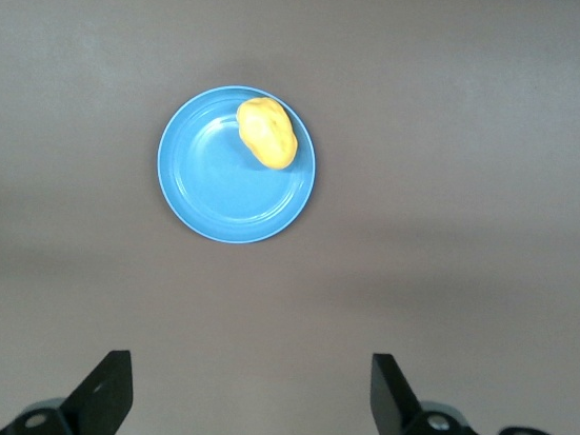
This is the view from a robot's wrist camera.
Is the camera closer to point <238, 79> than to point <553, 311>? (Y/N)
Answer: Y
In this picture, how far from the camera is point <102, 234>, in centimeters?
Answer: 54.8 centimetres
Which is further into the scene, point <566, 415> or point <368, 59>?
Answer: point <566, 415>
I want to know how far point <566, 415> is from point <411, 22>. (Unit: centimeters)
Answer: 62.5 centimetres
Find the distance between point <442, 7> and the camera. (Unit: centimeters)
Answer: 50.8 centimetres
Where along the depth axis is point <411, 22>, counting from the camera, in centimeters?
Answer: 51.0 centimetres
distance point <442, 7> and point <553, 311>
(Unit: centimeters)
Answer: 45.2 centimetres
